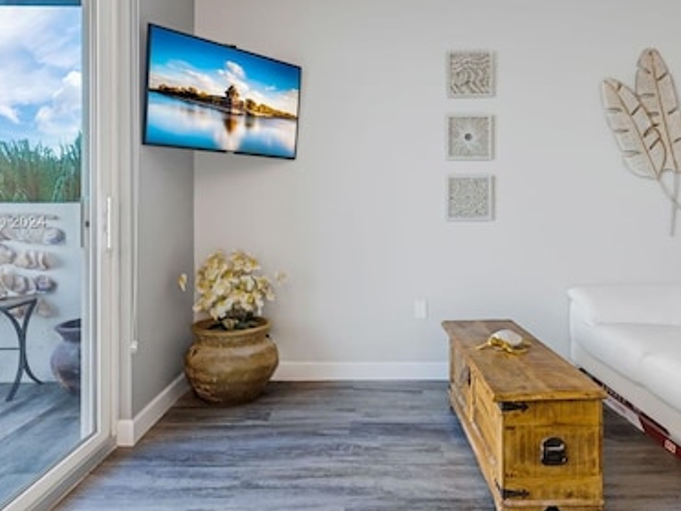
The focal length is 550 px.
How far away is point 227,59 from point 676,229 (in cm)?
300

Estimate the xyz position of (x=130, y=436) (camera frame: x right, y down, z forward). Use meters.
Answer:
(-0.97, 0.85, 2.75)

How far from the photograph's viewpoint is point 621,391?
2.83 meters

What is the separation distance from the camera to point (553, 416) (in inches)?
74.9

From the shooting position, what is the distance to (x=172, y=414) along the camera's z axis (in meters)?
3.09

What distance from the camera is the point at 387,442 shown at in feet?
8.63

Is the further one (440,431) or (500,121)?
(500,121)

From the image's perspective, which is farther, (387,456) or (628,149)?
(628,149)

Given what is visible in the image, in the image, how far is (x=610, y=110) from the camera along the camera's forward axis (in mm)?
3336

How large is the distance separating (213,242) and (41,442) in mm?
1614

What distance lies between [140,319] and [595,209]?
9.15ft

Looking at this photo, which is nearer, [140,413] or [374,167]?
[140,413]

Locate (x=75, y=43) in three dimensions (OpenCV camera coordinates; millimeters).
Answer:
(-1093, -893, 2359)

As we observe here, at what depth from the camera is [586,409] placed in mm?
1896

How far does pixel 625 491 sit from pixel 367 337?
1.81m

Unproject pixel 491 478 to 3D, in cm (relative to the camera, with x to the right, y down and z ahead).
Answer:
(58, 84, 206)

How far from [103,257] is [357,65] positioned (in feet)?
6.30

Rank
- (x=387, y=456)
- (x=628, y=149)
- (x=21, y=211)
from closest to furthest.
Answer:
(x=21, y=211) < (x=387, y=456) < (x=628, y=149)

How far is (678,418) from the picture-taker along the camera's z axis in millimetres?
2299

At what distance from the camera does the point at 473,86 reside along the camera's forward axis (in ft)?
11.2

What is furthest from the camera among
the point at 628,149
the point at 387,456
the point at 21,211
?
the point at 628,149

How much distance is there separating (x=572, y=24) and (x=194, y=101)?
2.40 metres

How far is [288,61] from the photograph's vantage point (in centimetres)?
350
